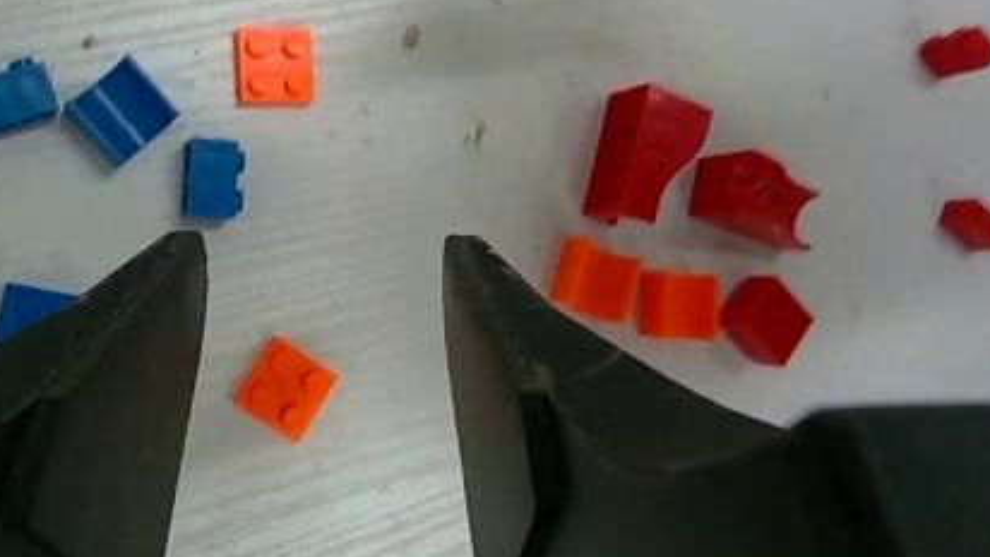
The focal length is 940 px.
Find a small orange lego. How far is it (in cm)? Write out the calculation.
Location: (284, 390)
Opposite edges: (253, 369), (318, 410)
Size in pixels = sqrt((318 - 253)^2 + (410 - 369)^2) = 77 px
Real size ≈ 1.6 cm
Distance = focal length * real size / size in pixels = 940 * 1.6 / 77 = 19.5 cm
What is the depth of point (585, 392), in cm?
8.4
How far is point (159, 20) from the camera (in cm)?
19.4
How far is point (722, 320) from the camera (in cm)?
23.1
